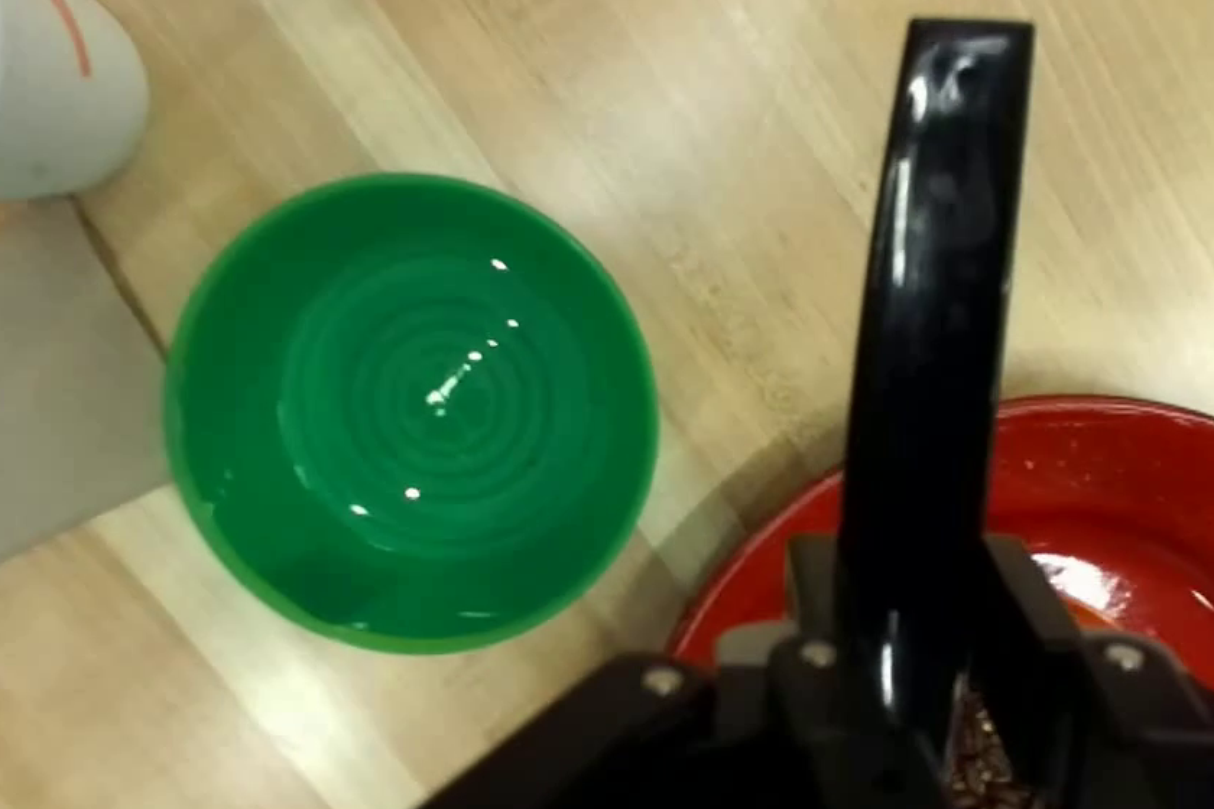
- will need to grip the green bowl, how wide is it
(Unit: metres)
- approx. 0.119 meters
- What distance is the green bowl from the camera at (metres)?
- approx. 0.270 meters
